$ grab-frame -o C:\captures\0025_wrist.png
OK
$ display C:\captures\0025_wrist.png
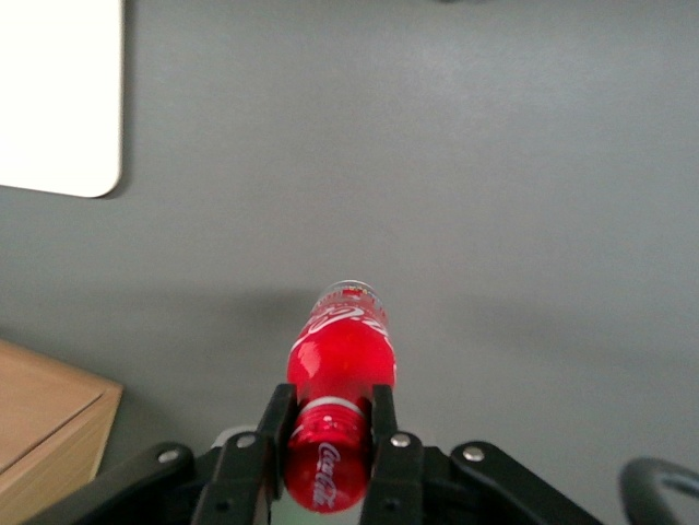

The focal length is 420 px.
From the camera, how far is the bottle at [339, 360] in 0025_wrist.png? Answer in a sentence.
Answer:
Judging by eye, the bottle at [339, 360] in 0025_wrist.png is 16.1cm from the camera.
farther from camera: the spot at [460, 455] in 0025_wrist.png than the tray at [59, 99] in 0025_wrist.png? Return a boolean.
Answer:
False
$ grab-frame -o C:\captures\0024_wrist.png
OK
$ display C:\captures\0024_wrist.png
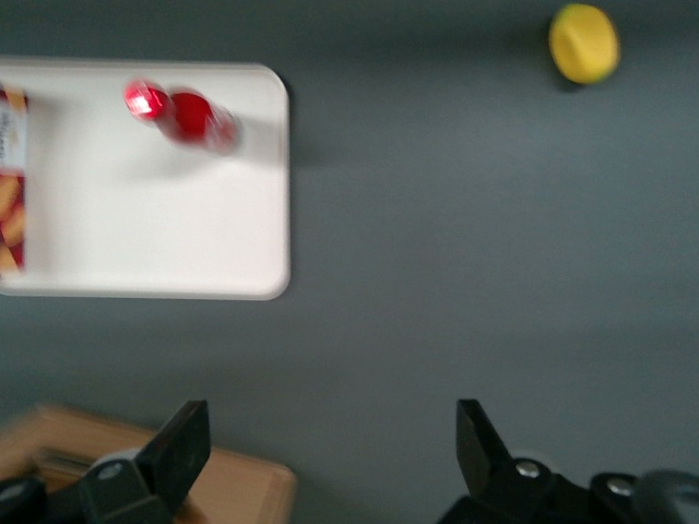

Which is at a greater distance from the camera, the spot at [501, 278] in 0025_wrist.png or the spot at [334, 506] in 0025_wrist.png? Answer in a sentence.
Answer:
Given the spot at [501, 278] in 0025_wrist.png and the spot at [334, 506] in 0025_wrist.png, the farther one from the lens is the spot at [501, 278] in 0025_wrist.png.
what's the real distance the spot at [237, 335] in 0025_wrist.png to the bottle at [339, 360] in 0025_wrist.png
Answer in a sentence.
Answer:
From the spot at [237, 335] in 0025_wrist.png to the bottle at [339, 360] in 0025_wrist.png it is 37.6cm.
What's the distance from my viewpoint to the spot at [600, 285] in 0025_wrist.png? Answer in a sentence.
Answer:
Along the camera's viewing axis, the spot at [600, 285] in 0025_wrist.png is 48.8cm out.
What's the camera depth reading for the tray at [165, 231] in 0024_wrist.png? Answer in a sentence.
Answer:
The tray at [165, 231] in 0024_wrist.png appears at a camera distance of 50.6cm.
